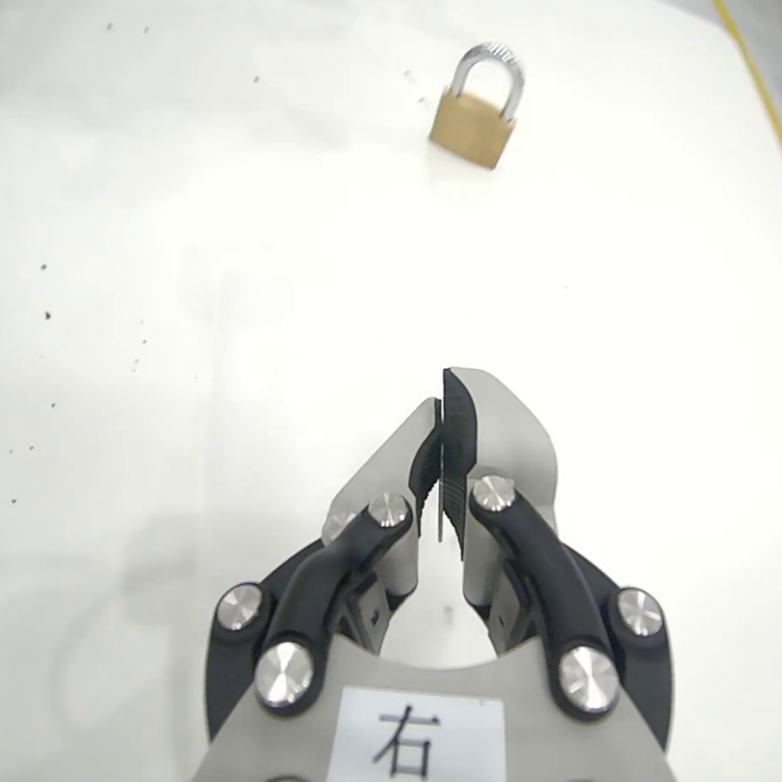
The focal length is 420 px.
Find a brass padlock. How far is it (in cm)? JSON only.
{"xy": [471, 126], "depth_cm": 23.0}
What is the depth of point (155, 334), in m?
0.177
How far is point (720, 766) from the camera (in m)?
0.167
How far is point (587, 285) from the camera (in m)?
0.228
